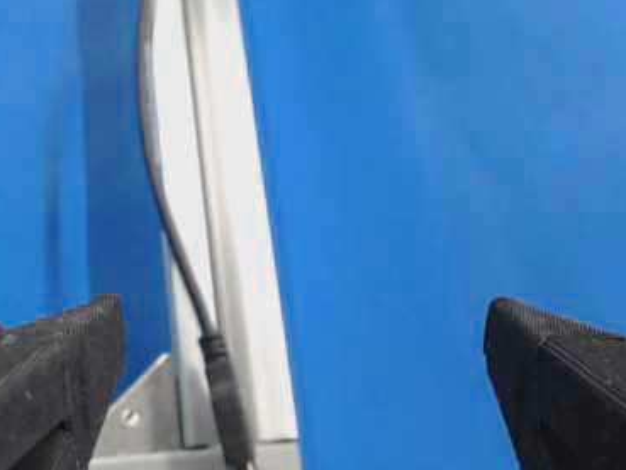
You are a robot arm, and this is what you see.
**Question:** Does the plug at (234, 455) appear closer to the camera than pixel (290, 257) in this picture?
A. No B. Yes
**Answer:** B

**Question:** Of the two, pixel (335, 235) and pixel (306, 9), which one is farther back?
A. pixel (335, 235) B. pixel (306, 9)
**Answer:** B

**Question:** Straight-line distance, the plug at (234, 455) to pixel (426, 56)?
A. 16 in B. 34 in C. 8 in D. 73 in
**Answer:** C

